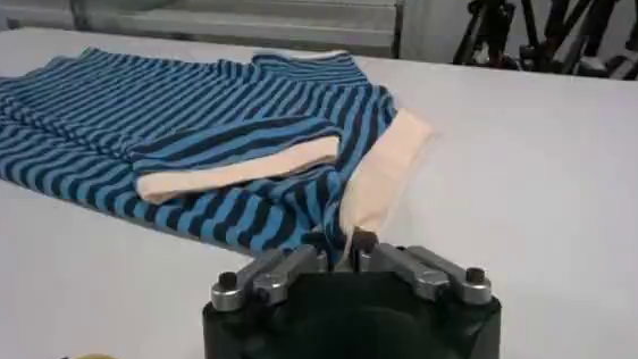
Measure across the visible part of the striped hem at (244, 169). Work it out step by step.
Actual size: about 15.5 cm
Endpoints: (138, 192), (337, 150)
Size in the image = sqrt((337 - 138)^2 + (192 - 150)^2) = 203 px
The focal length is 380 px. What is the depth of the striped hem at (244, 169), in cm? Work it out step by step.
Depth = focal length * actual size / size in the image = 380 * 15.5 / 203 = 29.0 cm
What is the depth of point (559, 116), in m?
0.398
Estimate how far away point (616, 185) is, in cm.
28.7
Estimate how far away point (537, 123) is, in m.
0.384
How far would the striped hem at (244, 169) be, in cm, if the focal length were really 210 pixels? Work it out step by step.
Depth = focal length * actual size / size in the image = 210 * 15.5 / 203 = 16.0 cm
